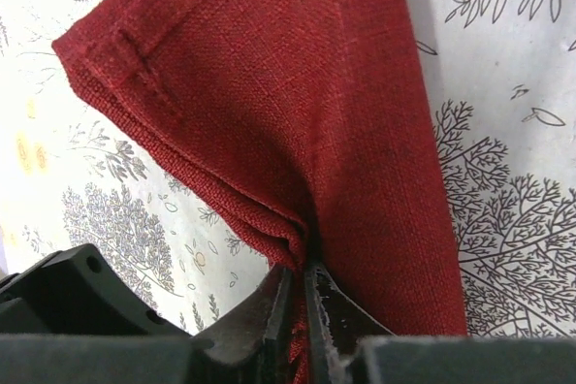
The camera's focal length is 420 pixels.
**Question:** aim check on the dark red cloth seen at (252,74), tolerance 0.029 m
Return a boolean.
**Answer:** False

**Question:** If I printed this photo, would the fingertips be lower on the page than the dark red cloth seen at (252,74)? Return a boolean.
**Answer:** True

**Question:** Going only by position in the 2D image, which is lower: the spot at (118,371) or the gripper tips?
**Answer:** The spot at (118,371)

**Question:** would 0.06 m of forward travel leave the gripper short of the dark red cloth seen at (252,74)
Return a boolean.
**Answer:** False

